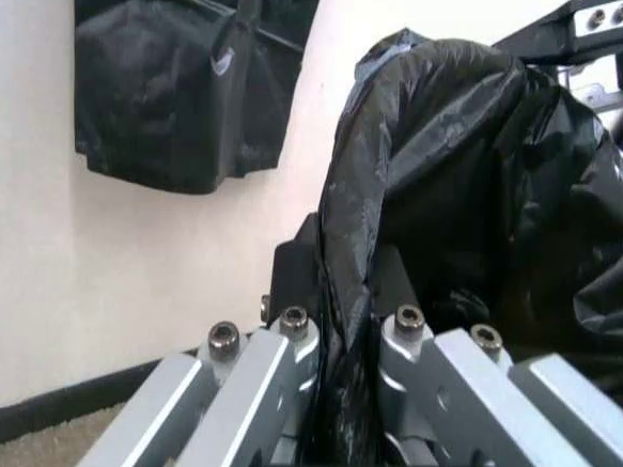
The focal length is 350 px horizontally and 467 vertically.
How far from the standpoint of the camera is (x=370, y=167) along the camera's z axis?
11.6 cm

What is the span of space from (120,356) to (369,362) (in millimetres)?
548

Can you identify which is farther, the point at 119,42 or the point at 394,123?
the point at 119,42

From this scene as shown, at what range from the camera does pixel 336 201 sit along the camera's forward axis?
11.3 cm

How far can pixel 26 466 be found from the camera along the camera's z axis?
453 millimetres

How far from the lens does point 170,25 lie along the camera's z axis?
0.299 meters

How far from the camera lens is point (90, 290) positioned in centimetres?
45.0

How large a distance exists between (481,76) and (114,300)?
49.6cm

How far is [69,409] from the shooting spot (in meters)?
0.505

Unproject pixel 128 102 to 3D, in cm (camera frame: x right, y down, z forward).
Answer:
(-16.4, -8.9, 30.4)

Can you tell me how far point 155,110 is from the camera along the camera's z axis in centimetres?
31.1

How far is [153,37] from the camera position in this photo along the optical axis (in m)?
0.297

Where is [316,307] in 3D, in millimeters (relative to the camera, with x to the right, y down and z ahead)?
(2, 16, 98)

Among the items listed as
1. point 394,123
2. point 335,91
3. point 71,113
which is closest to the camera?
point 394,123

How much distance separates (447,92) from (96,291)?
18.78 inches

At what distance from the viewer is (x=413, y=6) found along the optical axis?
1.934ft

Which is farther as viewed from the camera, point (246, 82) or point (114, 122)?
point (246, 82)

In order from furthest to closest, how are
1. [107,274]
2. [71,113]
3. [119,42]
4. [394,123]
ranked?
[107,274], [71,113], [119,42], [394,123]

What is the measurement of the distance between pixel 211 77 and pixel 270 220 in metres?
0.300

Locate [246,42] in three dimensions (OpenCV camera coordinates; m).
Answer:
(-0.070, -0.154, 0.369)

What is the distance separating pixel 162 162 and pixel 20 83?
0.480 feet

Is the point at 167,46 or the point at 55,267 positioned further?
the point at 55,267

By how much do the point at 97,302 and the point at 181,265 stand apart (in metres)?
0.118
